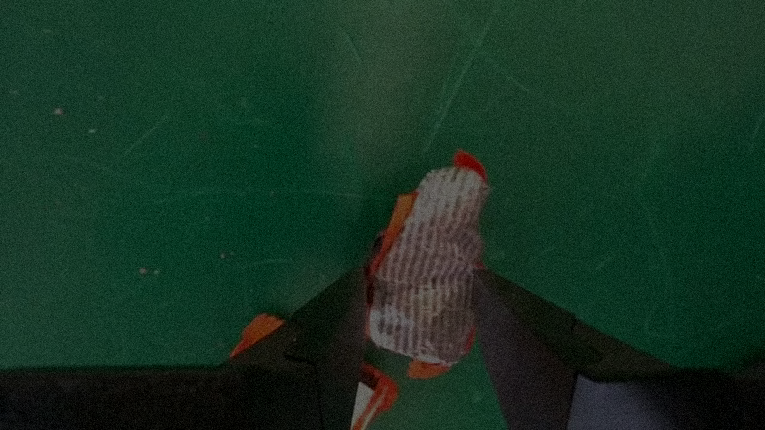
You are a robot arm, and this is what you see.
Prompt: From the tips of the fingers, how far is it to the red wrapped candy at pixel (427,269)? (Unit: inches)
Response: 0.4 in

